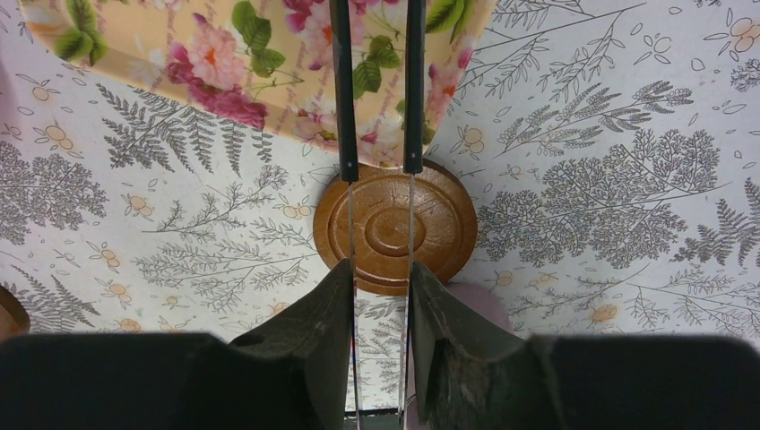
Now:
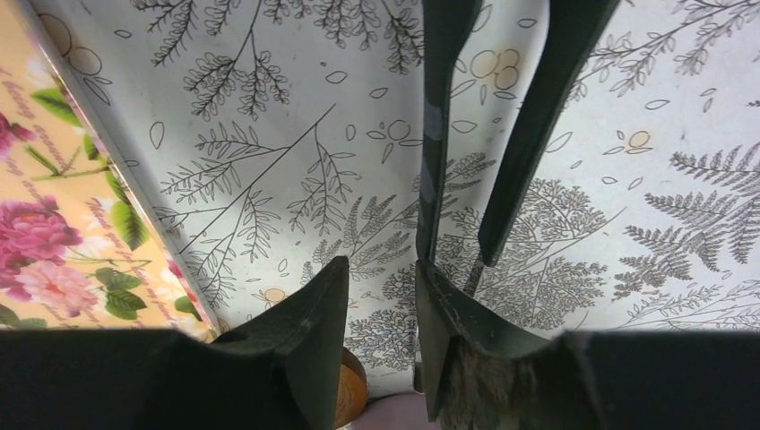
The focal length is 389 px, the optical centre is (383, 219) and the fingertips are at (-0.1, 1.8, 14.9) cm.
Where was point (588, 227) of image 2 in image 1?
[701, 186]
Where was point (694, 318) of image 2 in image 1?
[701, 303]
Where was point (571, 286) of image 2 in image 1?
[656, 233]
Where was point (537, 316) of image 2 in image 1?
[617, 251]
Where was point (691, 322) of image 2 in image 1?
[697, 305]
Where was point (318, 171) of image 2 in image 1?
[594, 46]
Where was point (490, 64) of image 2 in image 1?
[742, 31]
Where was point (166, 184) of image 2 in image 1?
out of view
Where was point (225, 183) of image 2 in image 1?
[531, 19]
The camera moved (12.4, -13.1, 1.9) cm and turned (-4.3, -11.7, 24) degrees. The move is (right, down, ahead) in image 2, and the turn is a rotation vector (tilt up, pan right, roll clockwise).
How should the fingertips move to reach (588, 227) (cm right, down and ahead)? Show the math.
In image 1: (701, 186)
Lens distortion: small
With the camera's turn undone = (701, 186) rotated by (4.3, 11.7, -24) degrees = (809, -31)
Shift in y = -31 - 227 = -258 px
Pixels from centre = -31 - 219 = -250 px
Depth = (focal length * move down - pixels from centre * move ahead) / shift = (389 * (-13.1) - (-250) * 1.9) / (-258) = (-5095.9 - (-475)) / (-258) = -4620.9 / (-258) = 17.9 cm
Right of the camera = (x - centre x) * depth / focal length = (588 - 383) * 17.9 / 389 = 9.4 cm
Down from the camera = (y - centre y) * depth / focal length = (227 - 219) * 17.9 / 389 = 0.4 cm
From the fingertips = (right, down, depth) - fingertips = (9.4, 0.4, 17.9) - (-0.1, 1.8, 14.9) = (9.5, -1.4, 3.0) cm
If I closed now, would that point be between the fingertips? no
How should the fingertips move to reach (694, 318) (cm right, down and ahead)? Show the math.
In image 1: (701, 303)
Lens distortion: small
With the camera's turn undone = (701, 303) rotated by (4.3, 11.7, -24) degrees = (863, 103)
Shift in y = 103 - 318 = -215 px
Pixels from centre = 103 - 219 = -116 px
Depth = (focal length * move down - pixels from centre * move ahead) / shift = (389 * (-13.1) - (-116) * 1.9) / (-215) = (-5095.9 - (-220.4)) / (-215) = -4875.5 / (-215) = 22.7 cm
Right of the camera ≈ 18.4 cm
Down from the camera ≈ 5.9 cm
From the fingertips = (right, down, depth) - fingertips = (18.4, 5.9, 22.7) - (-0.1, 1.8, 14.9) = (18.5, 4.1, 7.8) cm
If I closed now, would that point be between the fingertips? no
